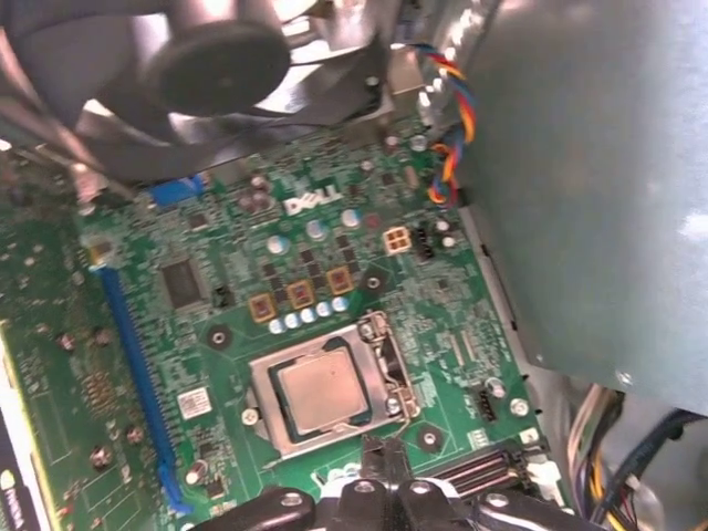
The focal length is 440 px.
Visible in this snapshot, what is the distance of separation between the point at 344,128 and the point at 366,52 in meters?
0.08

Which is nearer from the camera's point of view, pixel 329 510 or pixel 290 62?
pixel 329 510

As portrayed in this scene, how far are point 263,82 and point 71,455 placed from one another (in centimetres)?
12.9

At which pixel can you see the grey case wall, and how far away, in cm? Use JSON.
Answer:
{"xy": [597, 167], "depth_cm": 11.6}

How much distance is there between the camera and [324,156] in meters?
0.21

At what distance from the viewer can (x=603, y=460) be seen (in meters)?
0.20

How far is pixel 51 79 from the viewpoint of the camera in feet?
0.33

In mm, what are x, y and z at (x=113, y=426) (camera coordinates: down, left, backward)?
(58, 90, -162)

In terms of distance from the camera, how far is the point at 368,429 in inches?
7.68

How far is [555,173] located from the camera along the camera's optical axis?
5.39 inches

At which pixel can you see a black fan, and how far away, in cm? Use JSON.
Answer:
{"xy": [210, 56], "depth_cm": 9.9}

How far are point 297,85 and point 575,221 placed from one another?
0.10m

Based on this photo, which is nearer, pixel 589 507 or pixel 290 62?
pixel 290 62

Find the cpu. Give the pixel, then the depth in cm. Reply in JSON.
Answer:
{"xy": [323, 393], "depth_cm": 19.3}

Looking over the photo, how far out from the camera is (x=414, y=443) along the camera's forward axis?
0.20 meters

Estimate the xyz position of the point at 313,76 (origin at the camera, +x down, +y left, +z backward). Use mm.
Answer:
(-65, 14, -147)

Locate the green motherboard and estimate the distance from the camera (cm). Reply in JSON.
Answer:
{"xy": [222, 287], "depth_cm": 20.2}

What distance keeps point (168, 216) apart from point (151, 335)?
56 mm

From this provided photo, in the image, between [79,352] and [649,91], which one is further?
[79,352]

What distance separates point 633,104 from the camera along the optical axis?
0.319 feet

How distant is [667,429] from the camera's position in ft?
0.65
